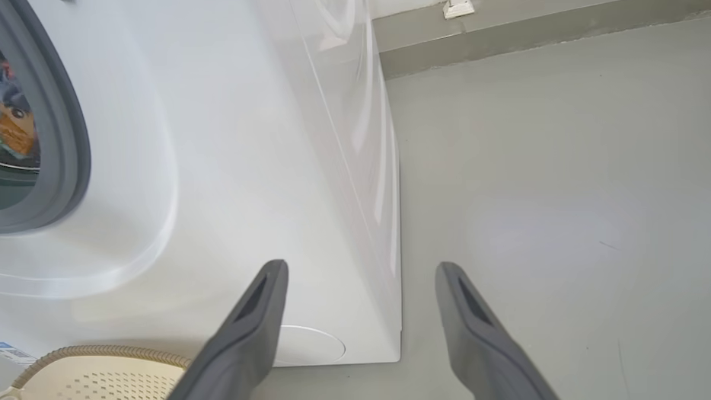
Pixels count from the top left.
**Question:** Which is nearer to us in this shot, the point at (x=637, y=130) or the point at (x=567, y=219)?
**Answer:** point at (x=567, y=219)

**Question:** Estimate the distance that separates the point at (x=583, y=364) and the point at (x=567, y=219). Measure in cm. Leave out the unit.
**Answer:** 20.8

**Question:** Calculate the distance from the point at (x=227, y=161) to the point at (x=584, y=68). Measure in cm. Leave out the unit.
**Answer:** 82.6

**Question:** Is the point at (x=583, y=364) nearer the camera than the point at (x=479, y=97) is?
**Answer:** Yes.

